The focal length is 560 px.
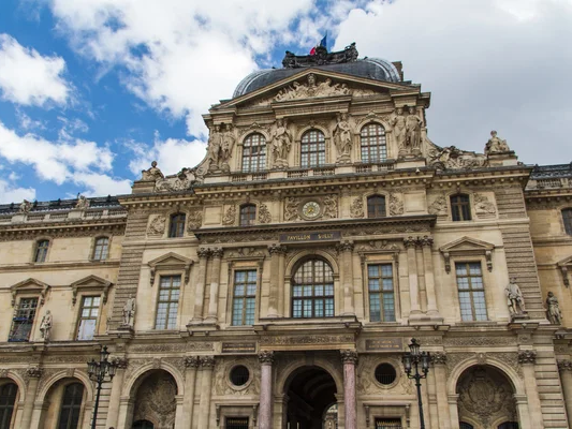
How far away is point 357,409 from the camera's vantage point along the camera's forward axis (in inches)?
1105

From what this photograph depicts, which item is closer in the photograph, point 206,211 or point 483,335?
point 483,335

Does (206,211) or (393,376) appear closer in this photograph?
(393,376)

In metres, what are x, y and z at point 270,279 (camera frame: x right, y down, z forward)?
(-0.85, 3.70, 31.67)

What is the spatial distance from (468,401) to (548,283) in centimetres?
911

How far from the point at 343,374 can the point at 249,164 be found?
15170mm

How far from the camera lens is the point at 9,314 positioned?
3834cm

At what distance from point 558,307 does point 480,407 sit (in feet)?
24.7

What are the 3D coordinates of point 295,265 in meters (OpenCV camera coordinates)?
(0.56, 2.97, 32.34)

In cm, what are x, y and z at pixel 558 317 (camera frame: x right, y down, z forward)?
(1475, 560, 2988)

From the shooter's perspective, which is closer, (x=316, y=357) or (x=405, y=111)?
(x=316, y=357)

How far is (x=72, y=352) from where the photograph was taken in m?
35.3

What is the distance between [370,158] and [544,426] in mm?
17554

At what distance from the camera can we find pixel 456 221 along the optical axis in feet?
104

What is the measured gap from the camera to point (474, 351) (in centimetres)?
2836

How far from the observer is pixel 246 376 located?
30421 millimetres

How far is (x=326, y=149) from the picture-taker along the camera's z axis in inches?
1401

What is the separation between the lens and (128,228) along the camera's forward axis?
118 ft

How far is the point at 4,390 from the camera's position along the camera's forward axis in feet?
119

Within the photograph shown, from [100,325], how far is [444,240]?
2255cm

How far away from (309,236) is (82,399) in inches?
697
